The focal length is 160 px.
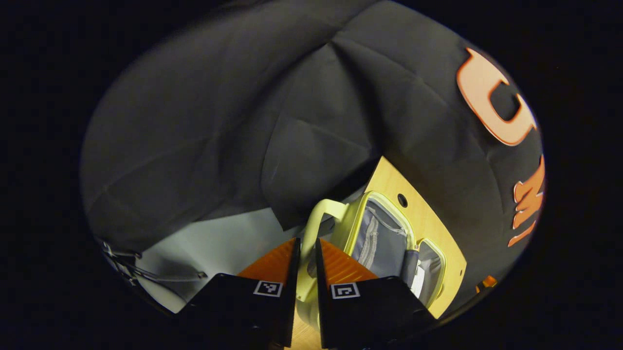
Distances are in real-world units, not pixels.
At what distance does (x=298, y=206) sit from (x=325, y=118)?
20.79 inches

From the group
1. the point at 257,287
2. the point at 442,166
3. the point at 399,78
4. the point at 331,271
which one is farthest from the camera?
the point at 442,166

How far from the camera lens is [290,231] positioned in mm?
976

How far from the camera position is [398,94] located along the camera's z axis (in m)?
0.332

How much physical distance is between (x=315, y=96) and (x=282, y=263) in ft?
1.641

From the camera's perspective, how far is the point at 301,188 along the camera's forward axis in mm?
711

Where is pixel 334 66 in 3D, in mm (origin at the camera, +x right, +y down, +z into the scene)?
(70, -372, 348)

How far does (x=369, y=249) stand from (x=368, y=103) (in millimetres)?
449

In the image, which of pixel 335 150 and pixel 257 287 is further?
pixel 335 150

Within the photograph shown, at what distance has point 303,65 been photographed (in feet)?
1.189

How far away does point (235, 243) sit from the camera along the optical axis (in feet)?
2.513

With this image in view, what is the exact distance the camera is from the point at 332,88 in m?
0.405

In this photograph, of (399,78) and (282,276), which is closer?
(282,276)

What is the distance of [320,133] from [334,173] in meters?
0.207

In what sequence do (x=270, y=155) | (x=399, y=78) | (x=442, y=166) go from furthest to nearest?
(x=270, y=155) > (x=442, y=166) > (x=399, y=78)

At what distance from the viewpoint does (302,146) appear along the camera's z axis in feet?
1.868

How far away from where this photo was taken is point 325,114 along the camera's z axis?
1.578 ft

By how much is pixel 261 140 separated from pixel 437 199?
2.535 feet

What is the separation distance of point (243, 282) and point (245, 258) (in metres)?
0.918

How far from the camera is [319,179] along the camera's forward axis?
0.676 m

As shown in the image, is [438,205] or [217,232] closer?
[438,205]

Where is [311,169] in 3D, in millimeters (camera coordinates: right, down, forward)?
(3, -36, 637)

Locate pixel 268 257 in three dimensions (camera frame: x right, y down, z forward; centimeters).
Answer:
(-3.3, 7.3, 10.6)
